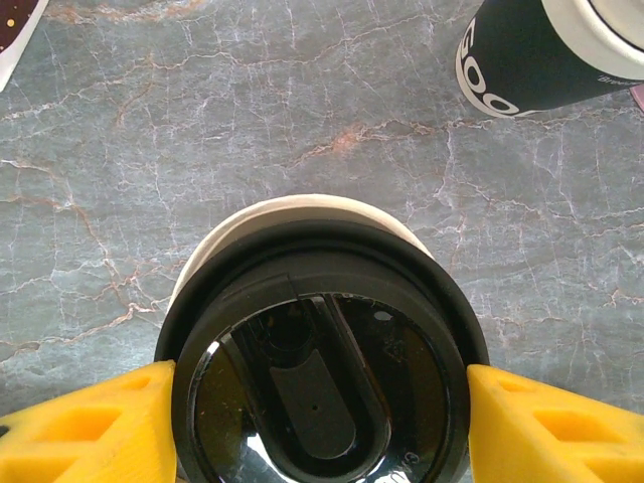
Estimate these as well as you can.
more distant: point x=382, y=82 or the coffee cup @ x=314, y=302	point x=382, y=82
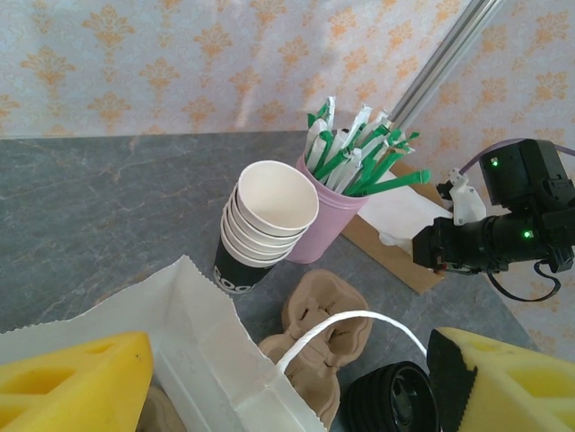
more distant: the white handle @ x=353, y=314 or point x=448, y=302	point x=448, y=302
